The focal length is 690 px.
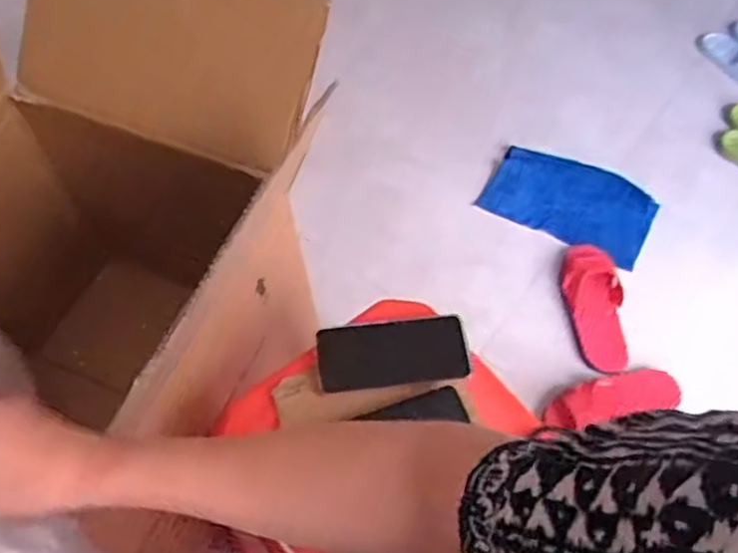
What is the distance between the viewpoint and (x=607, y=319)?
1.31 meters

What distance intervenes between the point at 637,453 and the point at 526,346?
103.9 cm

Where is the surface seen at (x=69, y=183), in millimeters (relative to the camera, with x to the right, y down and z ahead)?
(-475, -148, 1080)

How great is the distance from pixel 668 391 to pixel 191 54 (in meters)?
0.96

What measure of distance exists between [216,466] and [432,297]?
935 mm

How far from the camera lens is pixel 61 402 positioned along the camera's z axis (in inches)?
46.96

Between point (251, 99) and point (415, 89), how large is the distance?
74.9 cm

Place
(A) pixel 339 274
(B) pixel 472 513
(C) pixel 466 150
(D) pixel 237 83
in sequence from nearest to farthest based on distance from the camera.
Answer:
(B) pixel 472 513, (D) pixel 237 83, (A) pixel 339 274, (C) pixel 466 150

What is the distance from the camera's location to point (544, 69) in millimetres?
1630

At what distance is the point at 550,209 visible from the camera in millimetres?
1393

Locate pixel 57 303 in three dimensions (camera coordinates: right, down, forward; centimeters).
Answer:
(-52.2, 4.4, 114.7)

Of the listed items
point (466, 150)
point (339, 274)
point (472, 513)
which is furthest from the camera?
point (466, 150)

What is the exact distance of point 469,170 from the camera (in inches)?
61.93

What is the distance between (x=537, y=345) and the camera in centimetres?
129.2

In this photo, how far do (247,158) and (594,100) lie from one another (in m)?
1.10

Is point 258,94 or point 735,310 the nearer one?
point 258,94

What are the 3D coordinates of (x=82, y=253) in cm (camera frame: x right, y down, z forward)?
(-47.6, -3.9, 113.4)

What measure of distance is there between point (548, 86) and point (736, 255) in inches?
22.20

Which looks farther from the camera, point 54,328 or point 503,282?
point 503,282

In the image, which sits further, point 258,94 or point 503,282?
point 503,282

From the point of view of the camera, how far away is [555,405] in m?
1.19

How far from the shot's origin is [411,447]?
0.41 meters

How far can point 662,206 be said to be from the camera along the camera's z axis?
1.40 meters
